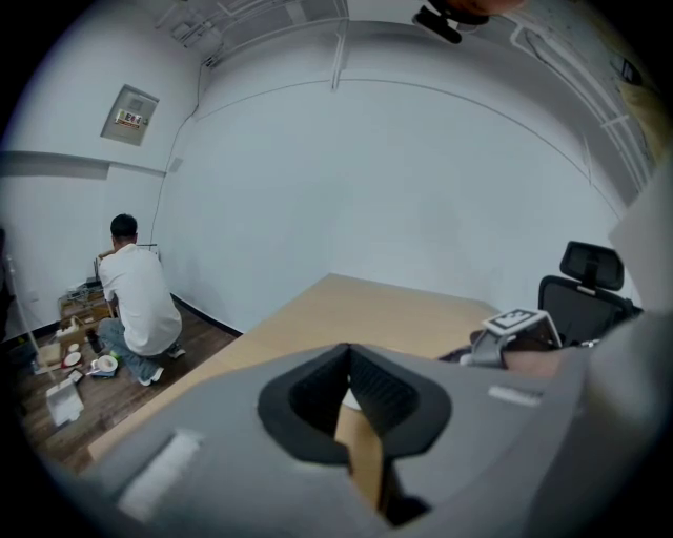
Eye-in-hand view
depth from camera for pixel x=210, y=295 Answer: approximately 42.1 in
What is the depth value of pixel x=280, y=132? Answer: approximately 31.1 in
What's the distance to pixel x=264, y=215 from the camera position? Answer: approximately 34.8 in
